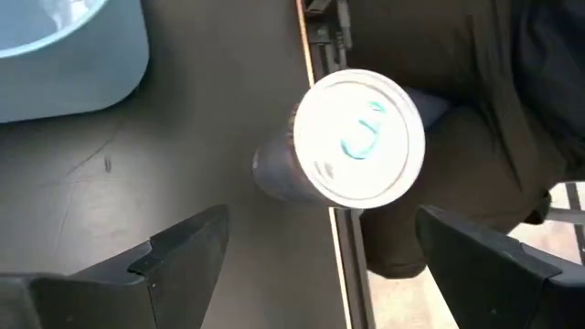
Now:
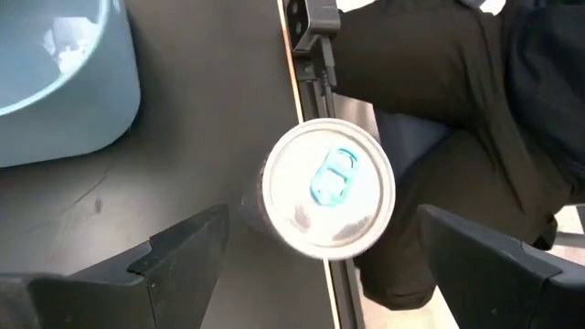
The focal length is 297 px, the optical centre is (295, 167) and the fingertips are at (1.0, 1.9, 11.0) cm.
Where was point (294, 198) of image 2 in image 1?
[324, 149]
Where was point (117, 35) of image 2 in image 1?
out of view
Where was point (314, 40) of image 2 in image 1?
[330, 1]
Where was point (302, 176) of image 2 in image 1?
[331, 128]
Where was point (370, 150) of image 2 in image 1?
[399, 104]
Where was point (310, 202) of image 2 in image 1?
[340, 152]
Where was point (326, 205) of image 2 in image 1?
[356, 157]
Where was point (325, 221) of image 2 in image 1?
[353, 173]
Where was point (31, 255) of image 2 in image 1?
[39, 215]
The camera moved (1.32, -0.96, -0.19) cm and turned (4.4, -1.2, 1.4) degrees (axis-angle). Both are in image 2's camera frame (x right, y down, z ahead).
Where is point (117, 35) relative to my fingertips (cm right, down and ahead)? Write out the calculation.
Match in image 1: out of view, so can't triangulate
Depth ≈ 12.6 cm
Right of the camera ≈ -7.7 cm
Down from the camera ≈ -5.7 cm
From the fingertips = (right, down, depth) - fingertips = (-7.7, -5.7, 12.6) - (1.0, 1.9, 11.0) = (-8.7, -7.6, 1.6) cm
If I closed now, would that point be between the fingertips? no
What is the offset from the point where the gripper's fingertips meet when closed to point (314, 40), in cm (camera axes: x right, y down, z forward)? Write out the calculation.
Match in image 1: (330, 1)
Lens distortion: small
Without the rotation = (330, 1) rotated by (-4.4, 1.2, -1.4) degrees = (331, 29)
Parallax in x = 331 - 314 = 17 px
Pixels from centre = 331 - 295 = 36 px
Depth = (focal length × move right - pixels from centre × move ahead) / parallax = (297 × 1.32 - 36 × (-0.19)) / 17 = (392.04 - (-6.84)) / 17 = 398.88 / 17 = 23.5 cm
Right of the camera = (x - centre x) × depth / focal length = (314 - 295) × 23.5 / 297 = 1.5 cm
Down from the camera = (y - centre y) × depth / focal length = (40 - 167) × 23.5 / 297 = -10.0 cm
From the fingertips = (right, down, depth) - fingertips = (1.5, -10.0, 23.5) - (1.0, 1.9, 11.0) = (0.5, -11.9, 12.5) cm
If I closed now, would that point be between the fingertips? no
